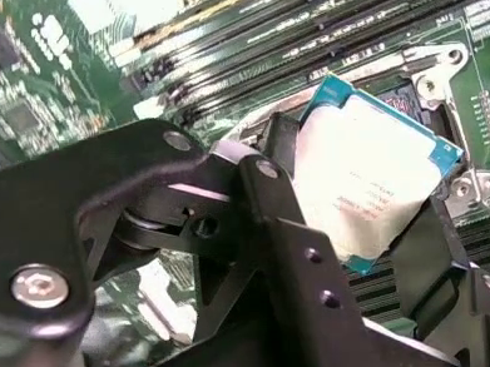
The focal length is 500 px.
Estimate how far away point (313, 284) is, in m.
0.079
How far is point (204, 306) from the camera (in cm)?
10.5
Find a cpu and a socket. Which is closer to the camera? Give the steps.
Cpu: pixel (371, 169), depth ≈ 14.2 cm
Socket: pixel (444, 73), depth ≈ 18.3 cm
Comparison: 14.2 < 18.3
Closer: cpu
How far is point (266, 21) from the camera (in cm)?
17.6
